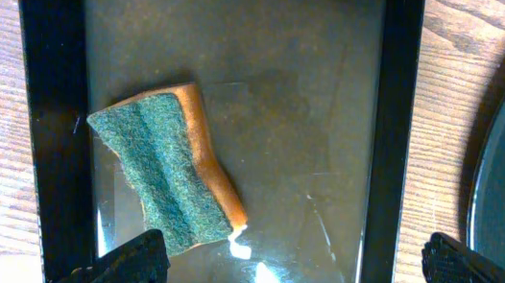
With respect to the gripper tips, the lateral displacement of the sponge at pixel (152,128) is 7.6 cm to the left.
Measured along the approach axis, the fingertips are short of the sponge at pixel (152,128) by 8.0 cm.
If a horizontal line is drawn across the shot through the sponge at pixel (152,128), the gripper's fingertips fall below it.
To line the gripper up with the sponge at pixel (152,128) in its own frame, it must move 0.4 cm up.
